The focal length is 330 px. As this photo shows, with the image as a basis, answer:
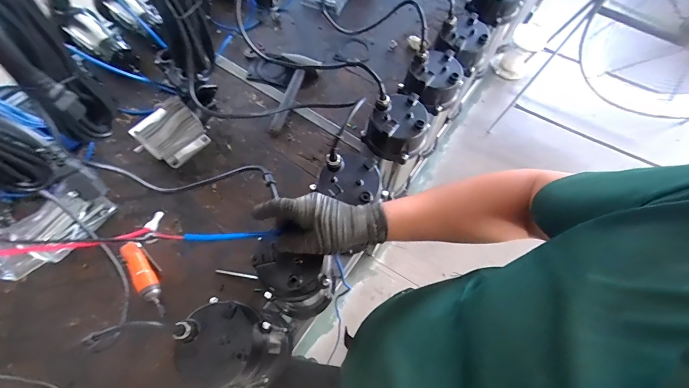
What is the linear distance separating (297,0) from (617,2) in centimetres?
134.9

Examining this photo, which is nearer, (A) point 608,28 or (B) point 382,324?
(B) point 382,324

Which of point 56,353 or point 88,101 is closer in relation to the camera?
point 88,101

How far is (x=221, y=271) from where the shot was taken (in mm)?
736

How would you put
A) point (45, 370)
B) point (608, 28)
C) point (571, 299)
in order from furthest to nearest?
point (608, 28) → point (45, 370) → point (571, 299)

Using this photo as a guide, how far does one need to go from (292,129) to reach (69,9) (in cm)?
71.0

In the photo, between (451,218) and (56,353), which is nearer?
(451,218)

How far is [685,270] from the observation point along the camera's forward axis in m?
0.201

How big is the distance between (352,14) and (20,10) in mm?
1040

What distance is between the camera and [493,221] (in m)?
0.443

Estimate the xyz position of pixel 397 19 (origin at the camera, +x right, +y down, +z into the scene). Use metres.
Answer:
(0.178, -0.587, 1.101)

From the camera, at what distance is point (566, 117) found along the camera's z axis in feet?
6.108

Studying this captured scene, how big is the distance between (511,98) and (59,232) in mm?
2209

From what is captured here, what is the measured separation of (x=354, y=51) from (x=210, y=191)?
0.642 m

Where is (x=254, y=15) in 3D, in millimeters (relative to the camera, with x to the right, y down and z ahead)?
(-296, -583, 1068)

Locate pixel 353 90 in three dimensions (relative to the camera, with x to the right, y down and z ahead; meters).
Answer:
(0.026, -0.309, 0.974)

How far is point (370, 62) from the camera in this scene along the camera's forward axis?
1.097m

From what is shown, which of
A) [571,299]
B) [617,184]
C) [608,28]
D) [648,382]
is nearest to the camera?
[648,382]

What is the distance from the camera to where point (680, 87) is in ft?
5.003

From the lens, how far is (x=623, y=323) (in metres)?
0.204

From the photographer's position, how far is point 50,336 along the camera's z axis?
664 mm

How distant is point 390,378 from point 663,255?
0.266 meters

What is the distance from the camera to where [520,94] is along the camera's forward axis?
197.8 centimetres
